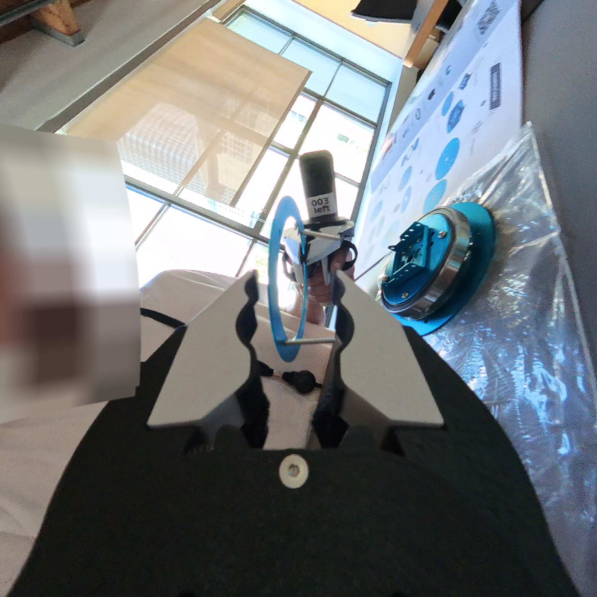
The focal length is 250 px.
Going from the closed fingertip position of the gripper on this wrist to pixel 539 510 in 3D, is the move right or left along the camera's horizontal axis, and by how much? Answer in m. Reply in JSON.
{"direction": "right", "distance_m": 0.047}

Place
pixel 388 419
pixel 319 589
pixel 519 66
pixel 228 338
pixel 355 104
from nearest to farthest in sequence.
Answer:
pixel 319 589 < pixel 388 419 < pixel 228 338 < pixel 519 66 < pixel 355 104

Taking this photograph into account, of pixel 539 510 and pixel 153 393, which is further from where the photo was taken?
pixel 153 393

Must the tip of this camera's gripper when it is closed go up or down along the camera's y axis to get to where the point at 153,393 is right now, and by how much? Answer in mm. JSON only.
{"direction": "down", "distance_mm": 41}

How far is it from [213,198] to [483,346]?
7.348 feet

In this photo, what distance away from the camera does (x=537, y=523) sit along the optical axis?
4.6cm

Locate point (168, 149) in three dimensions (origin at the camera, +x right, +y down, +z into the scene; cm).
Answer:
(-108.2, -124.3, 208.8)

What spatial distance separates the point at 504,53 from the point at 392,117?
3520 mm

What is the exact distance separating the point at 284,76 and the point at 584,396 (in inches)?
147.53

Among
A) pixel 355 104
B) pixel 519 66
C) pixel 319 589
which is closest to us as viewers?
pixel 319 589

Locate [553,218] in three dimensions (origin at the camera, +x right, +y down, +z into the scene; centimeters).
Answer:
(13.0, -4.1, 12.8)

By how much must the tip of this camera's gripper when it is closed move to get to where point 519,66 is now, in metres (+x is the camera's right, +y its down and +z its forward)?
(0.180, -0.173, 0.051)

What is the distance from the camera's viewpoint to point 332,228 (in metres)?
0.302

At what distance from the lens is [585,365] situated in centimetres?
9.4

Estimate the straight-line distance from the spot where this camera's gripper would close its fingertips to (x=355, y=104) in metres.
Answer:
4.271

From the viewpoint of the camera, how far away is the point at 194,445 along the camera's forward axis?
6.1 cm

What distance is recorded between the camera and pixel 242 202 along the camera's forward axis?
2.322 metres

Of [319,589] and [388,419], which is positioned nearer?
[319,589]

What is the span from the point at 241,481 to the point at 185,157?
2.573m

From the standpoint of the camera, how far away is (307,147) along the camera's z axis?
9.372 ft

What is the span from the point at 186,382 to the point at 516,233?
0.186 m

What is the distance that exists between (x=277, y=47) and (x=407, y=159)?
442.3cm

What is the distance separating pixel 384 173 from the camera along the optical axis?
46.7 cm

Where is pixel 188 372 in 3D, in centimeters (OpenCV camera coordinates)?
(-3.3, 2.2, 7.5)

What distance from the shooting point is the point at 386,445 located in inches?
2.57

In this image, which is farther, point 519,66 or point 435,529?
point 519,66

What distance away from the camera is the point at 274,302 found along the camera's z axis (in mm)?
143
